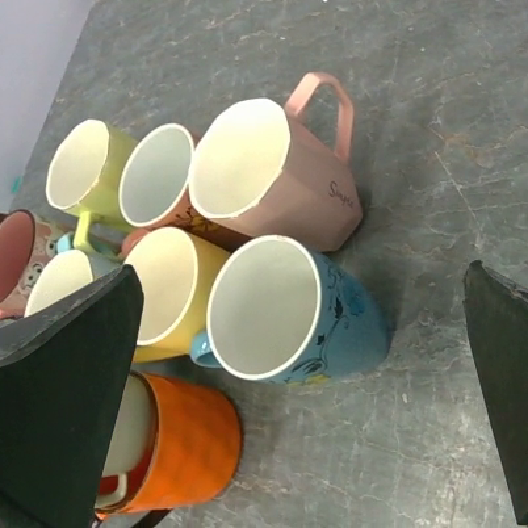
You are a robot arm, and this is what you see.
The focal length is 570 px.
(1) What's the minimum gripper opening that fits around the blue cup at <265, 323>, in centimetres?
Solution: 7.0cm
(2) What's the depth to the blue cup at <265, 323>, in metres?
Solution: 0.344m
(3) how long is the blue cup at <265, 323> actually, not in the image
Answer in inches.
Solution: 4.6in
